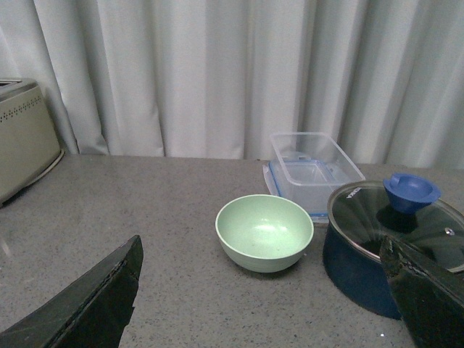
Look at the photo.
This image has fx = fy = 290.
which side of the image does the green bowl at pixel (264, 231) need to move toward to line up with the gripper?
Left
Which way, right or left, should the blue bowl at pixel (409, 192) be shifted to be centred horizontally in the image?
Left
